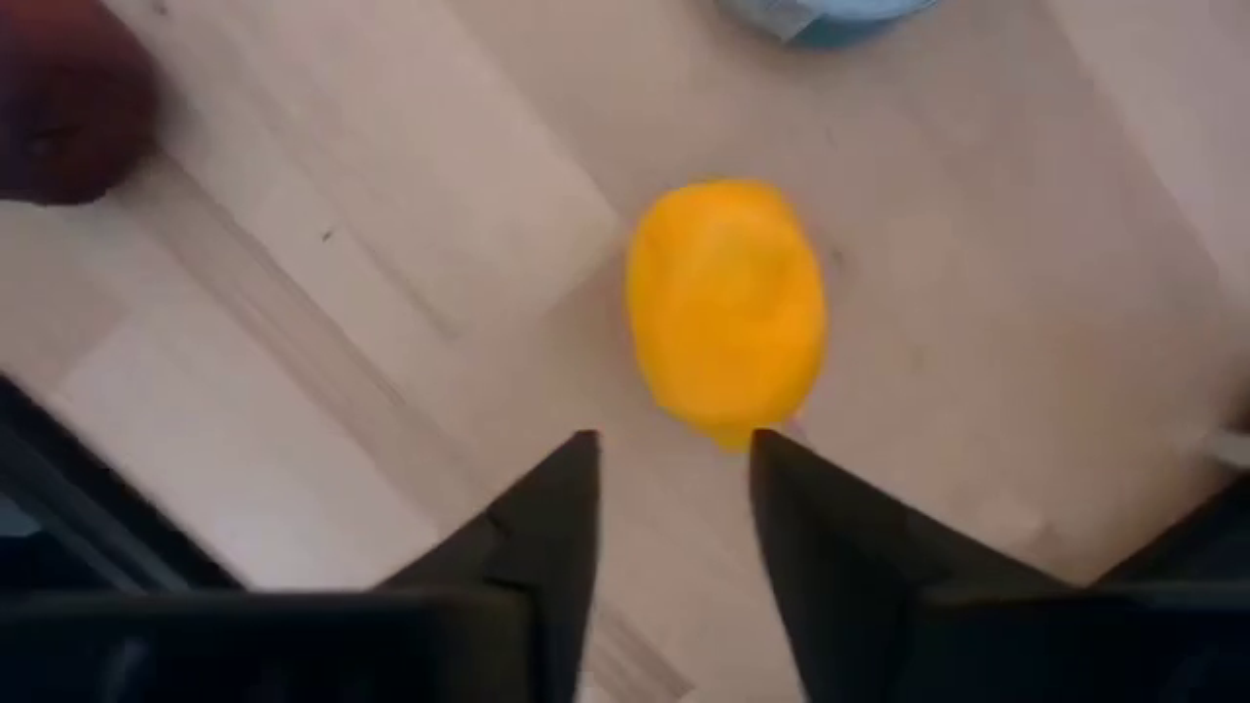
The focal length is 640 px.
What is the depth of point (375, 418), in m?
0.213
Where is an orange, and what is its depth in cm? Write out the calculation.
Position in the image: (723, 286)
Opposite edges: (633, 329), (822, 300)
Size in the image = √((822 - 633)² + (329 - 300)²) = 191 px
True size ≈ 4.9 cm
Depth = focal length × true size / size in the image = 640 × 4.9 / 191 = 16.4 cm
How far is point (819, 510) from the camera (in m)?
0.079
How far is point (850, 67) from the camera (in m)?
0.194
